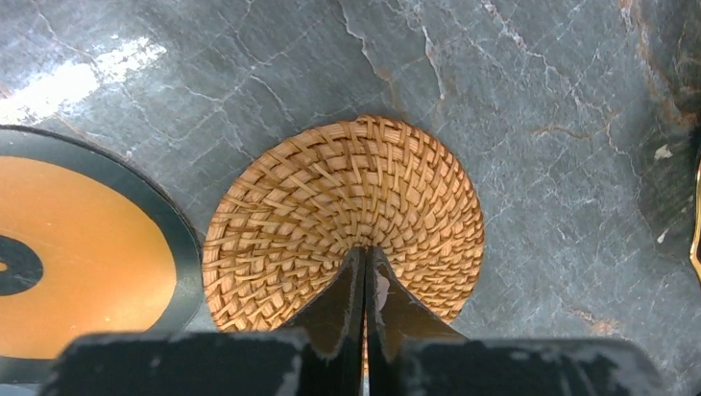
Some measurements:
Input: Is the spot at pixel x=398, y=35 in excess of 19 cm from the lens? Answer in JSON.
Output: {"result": false}
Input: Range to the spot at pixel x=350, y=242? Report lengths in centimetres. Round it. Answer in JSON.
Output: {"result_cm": 15}
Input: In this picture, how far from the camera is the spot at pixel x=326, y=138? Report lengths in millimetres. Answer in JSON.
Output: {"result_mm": 136}
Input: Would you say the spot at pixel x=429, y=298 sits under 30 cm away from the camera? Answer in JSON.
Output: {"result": true}
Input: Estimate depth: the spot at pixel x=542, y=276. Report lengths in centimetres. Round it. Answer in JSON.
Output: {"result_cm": 19}
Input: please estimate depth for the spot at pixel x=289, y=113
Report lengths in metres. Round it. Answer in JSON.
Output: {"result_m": 0.13}
